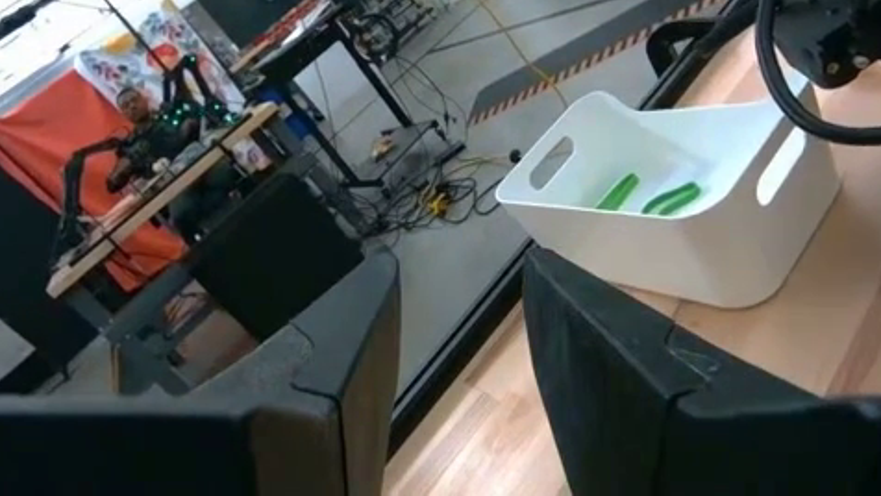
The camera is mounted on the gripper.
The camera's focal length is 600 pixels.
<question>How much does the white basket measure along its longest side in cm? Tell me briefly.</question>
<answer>That's around 20.7 cm.</answer>
